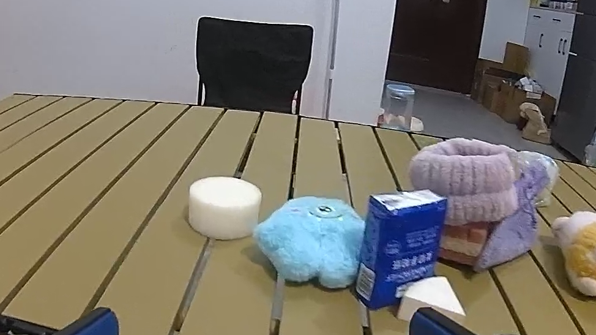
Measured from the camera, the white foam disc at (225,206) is 35.9 centimetres away.
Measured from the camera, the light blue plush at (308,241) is 31.6 centimetres away.
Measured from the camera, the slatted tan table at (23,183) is 42.4 centimetres away.
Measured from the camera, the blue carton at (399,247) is 28.3 centimetres away.
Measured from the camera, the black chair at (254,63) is 137.1 centimetres away.
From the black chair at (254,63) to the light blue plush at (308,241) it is 114.8 centimetres.
